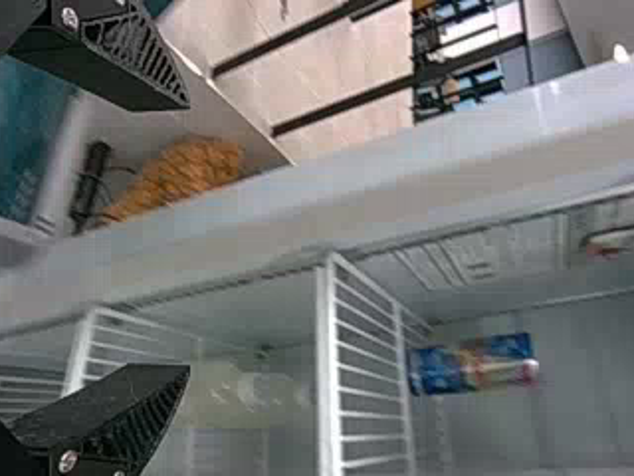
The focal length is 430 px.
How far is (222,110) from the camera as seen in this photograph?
4.176 ft

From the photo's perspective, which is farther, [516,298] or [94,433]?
[516,298]

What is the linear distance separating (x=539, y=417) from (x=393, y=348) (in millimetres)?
244

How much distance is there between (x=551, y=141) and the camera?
9.39 inches

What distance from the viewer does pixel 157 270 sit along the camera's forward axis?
0.404 m

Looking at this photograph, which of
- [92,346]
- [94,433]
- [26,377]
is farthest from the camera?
[26,377]

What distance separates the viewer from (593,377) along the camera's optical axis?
0.504 meters

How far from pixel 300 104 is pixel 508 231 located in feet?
4.792

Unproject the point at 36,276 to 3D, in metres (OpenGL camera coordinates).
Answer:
(-0.271, -0.037, -0.435)

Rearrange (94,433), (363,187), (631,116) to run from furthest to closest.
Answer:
(363,187), (631,116), (94,433)

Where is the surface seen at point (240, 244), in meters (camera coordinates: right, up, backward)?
(-0.061, -0.006, -0.358)

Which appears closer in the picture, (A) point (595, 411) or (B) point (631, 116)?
(B) point (631, 116)

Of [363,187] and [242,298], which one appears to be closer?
[363,187]

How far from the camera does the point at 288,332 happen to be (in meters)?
0.618

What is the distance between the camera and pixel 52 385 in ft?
2.800

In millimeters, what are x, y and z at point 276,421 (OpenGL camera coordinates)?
(-46, -214, -506)

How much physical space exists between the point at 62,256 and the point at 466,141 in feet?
1.251

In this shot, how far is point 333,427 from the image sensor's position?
0.287 metres

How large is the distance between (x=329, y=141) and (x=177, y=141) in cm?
71.2

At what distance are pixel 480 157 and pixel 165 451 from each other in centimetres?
48.1

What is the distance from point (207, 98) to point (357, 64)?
5.169ft

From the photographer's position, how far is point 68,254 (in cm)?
42.2

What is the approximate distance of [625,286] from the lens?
47.9 cm
